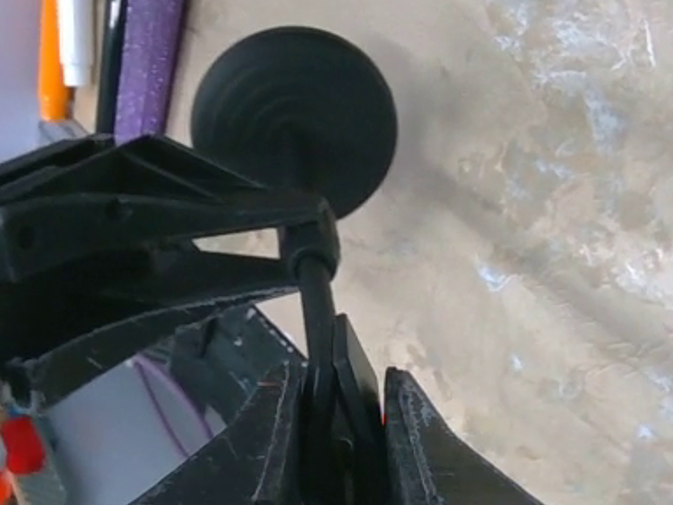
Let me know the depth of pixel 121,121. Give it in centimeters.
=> About 64.7 centimetres
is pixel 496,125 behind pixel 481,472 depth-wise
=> Yes
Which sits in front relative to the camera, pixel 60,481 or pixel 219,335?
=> Pixel 219,335
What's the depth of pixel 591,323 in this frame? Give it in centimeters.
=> About 36.5 centimetres
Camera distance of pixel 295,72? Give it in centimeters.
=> About 34.2 centimetres
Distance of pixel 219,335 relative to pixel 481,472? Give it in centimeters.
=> About 54.7 centimetres
